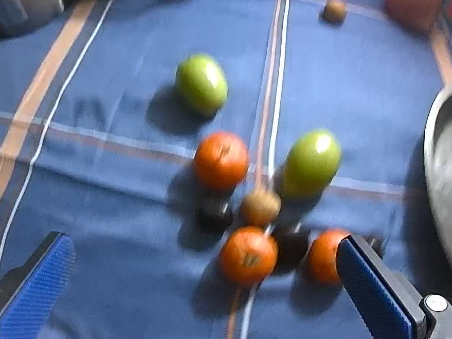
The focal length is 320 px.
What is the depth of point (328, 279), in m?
0.186
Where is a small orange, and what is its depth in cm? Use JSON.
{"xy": [249, 251], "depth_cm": 18.6}
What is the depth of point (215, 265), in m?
0.209
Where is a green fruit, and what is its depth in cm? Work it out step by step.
Position in the image: (201, 79)
Edge pixels: (185, 60), (218, 108)
Apparent size = √((218 - 185)² + (108 - 60)²) = 58 px
Real size ≈ 4.8 cm
Distance = focal length × real size / apparent size = 320 × 4.8 / 58 = 26.5 cm
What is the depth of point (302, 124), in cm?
25.8
